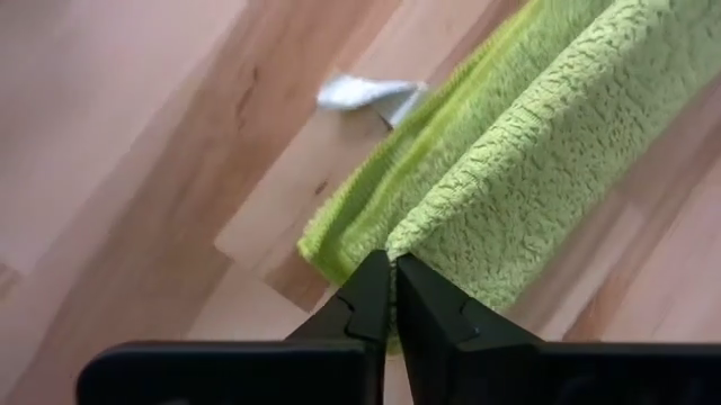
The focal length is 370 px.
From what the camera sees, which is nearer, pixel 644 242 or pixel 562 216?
pixel 562 216

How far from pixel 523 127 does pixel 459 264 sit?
0.156ft

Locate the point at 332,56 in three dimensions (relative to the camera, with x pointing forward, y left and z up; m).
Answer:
(0.136, 0.011, 0.056)

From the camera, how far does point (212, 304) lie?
5.25 inches

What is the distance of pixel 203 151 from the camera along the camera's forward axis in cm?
13.2

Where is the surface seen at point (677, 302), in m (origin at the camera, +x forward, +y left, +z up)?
(0.151, -0.131, -0.040)

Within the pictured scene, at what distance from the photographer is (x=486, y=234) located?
0.117m

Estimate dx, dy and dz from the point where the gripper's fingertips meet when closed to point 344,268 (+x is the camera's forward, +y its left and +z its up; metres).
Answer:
(0.017, 0.017, -0.003)

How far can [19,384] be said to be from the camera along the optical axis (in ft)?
0.419

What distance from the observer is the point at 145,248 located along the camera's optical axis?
131 millimetres

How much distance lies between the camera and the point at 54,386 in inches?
5.07

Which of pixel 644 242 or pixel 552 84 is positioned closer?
pixel 552 84

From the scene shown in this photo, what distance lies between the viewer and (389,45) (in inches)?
5.41

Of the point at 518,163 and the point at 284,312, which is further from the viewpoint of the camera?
the point at 284,312

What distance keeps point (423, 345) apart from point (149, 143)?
4.60 inches

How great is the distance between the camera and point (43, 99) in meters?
0.126

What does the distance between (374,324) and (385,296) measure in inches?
0.49

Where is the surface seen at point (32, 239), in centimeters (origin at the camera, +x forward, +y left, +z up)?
(12.7, 11.7, -1.2)

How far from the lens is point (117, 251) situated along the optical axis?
5.11 inches

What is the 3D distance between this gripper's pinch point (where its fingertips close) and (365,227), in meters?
0.020

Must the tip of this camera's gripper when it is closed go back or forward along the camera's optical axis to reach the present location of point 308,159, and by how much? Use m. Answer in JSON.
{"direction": "forward", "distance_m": 0.026}

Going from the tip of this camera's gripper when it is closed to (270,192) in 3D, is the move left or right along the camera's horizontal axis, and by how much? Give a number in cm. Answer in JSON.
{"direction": "left", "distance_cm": 4.4}

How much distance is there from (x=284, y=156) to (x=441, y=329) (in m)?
0.092

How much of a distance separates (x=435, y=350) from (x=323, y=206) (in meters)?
0.078

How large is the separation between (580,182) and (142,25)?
0.164 metres
